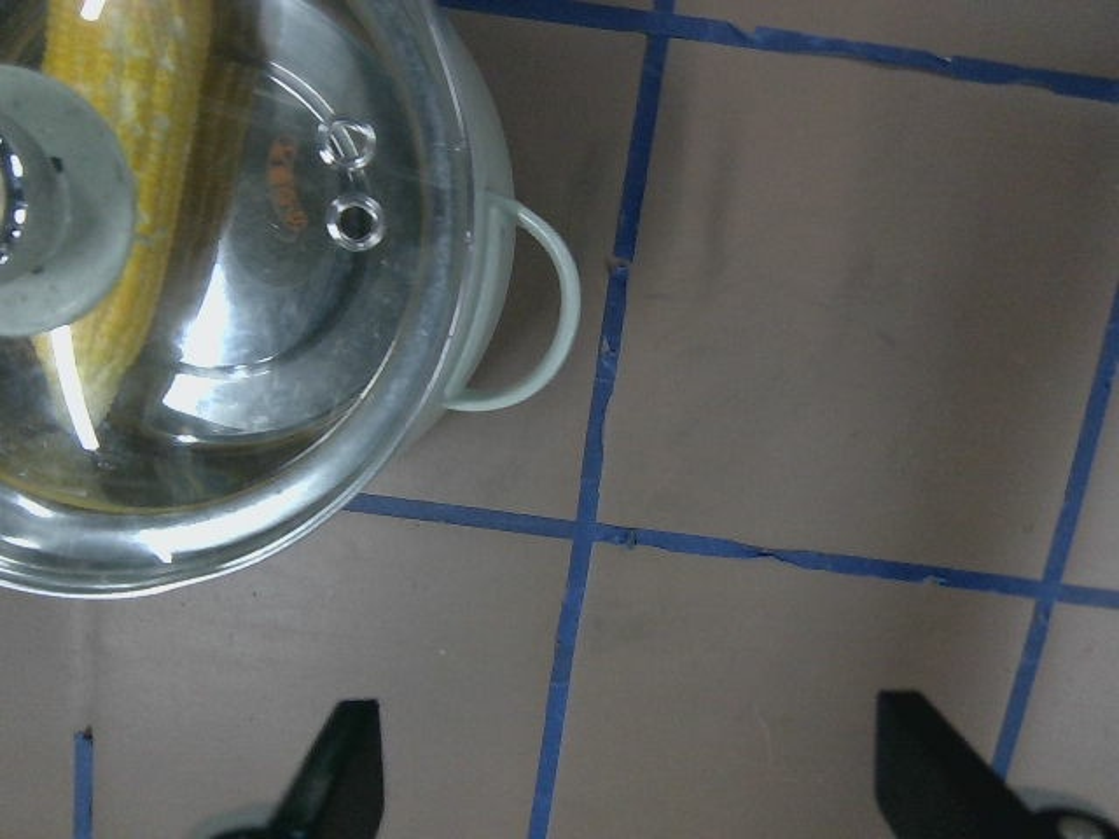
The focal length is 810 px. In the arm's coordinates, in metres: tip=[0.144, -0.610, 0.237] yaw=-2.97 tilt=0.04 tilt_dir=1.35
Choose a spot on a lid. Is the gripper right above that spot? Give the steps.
Lid: pixel (235, 175)
Where the gripper would land: (597, 474)
Offset right in the image: about -0.145 m
Offset up in the image: about 0.135 m
Image right, in the arm's axes = (cos(yaw), sin(yaw)) = (cos(-2.97), sin(-2.97)) = (-0.985, -0.171)
Image up, in the arm's axes = (-sin(yaw), cos(yaw)) = (0.171, -0.985)
Move = offset right * image right + offset up * image up = -0.145 * (-0.985, -0.171) + 0.135 * (0.171, -0.985) = (0.166, -0.108) m
New position = tip + move = (0.144, -0.610) + (0.166, -0.108) = (0.310, -0.718) m
Distance to move = sqrt(0.166^2 + (-0.108)^2) = 0.198 m
Lined up (within 0.02 m)? 0.198 >= 0.02, so no
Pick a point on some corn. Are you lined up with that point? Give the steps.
Corn: pixel (133, 62)
Where the gripper would land: (597, 474)
Offset right in the image: about -0.160 m
Offset up in the image: about 0.167 m
Image right, in the arm's axes = (cos(yaw), sin(yaw)) = (cos(-2.97), sin(-2.97)) = (-0.985, -0.171)
Image up, in the arm's axes = (-sin(yaw), cos(yaw)) = (0.171, -0.985)
Move = offset right * image right + offset up * image up = -0.160 * (-0.985, -0.171) + 0.167 * (0.171, -0.985) = (0.186, -0.137) m
New position = tip + move = (0.144, -0.610) + (0.186, -0.137) = (0.330, -0.747) m
Distance to move = sqrt(0.186^2 + (-0.137)^2) = 0.231 m
Lined up (within 0.02 m)? 0.231 >= 0.02, so no
